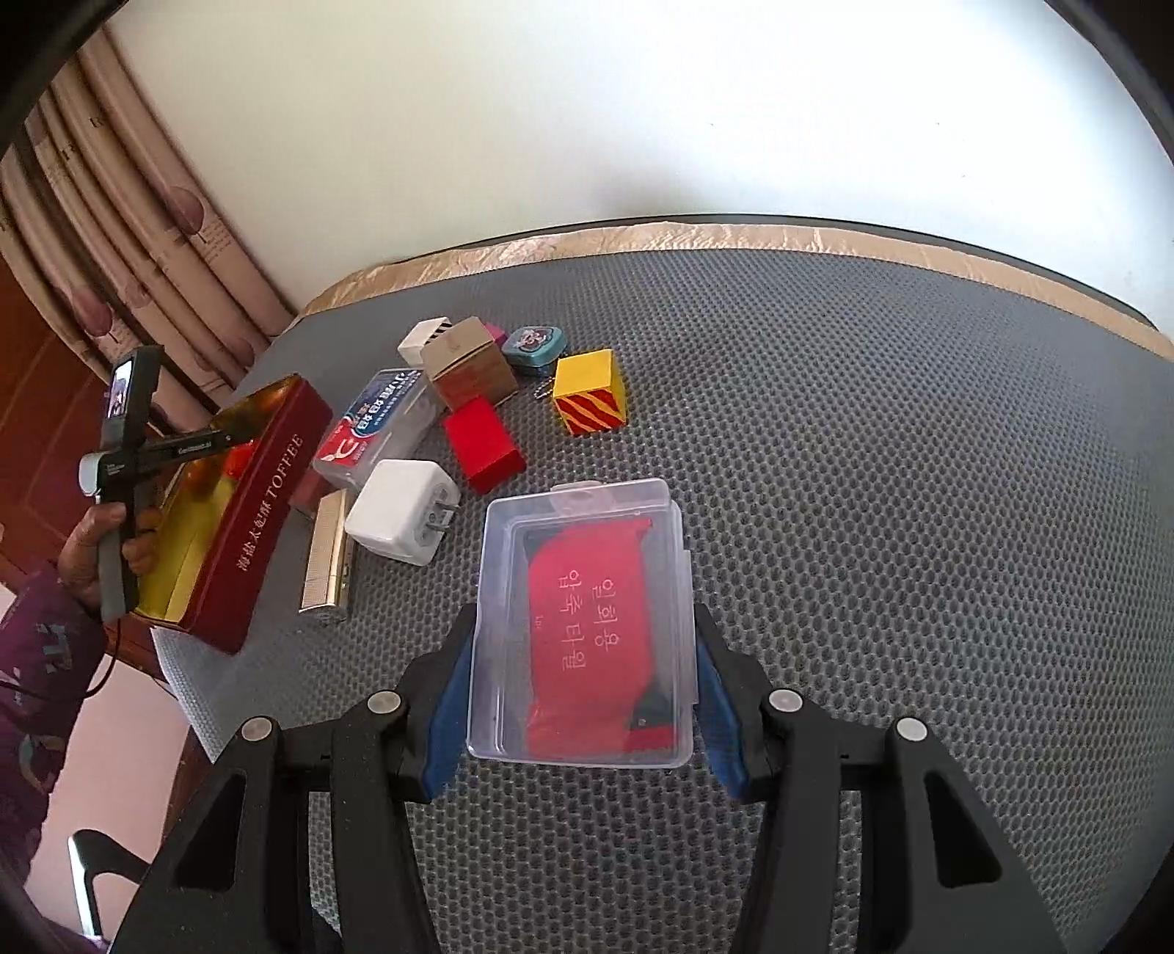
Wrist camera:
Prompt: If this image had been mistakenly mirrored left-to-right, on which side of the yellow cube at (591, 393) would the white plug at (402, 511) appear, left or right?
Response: Right.

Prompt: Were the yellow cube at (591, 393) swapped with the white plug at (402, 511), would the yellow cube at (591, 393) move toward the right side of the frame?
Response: No.

